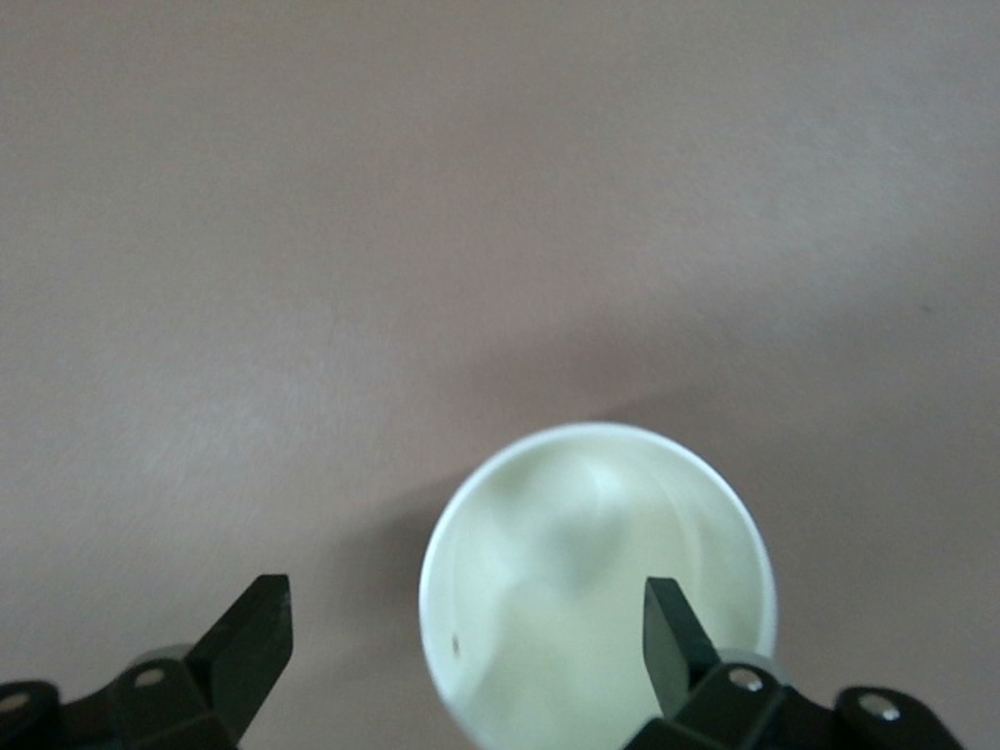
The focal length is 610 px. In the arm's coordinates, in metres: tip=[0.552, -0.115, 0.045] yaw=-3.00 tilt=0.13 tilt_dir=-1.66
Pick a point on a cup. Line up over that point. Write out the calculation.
Cup: at (600, 578)
Where the gripper would land: (470, 576)
Error right in the picture ~ 0.045 m
Error up in the picture ~ -0.005 m
Picture right, in the arm's axes = (cos(yaw), sin(yaw)) = (cos(-3.00), sin(-3.00)) = (-0.990, -0.141)
Picture up, in the arm's axes = (-sin(yaw), cos(yaw)) = (0.141, -0.990)
Move = error right * picture right + error up * picture up = 0.045 * (-0.990, -0.141) + (-0.005) * (0.141, -0.990) = (-0.045, -0.001) m
New position = tip + move = (0.552, -0.115) + (-0.045, -0.001) = (0.507, -0.116) m
Length of the move = sqrt((-0.045)**2 + (-0.001)**2) = 0.045 m
Already lined up (within 0.02 m)? 0.045 >= 0.02, so no
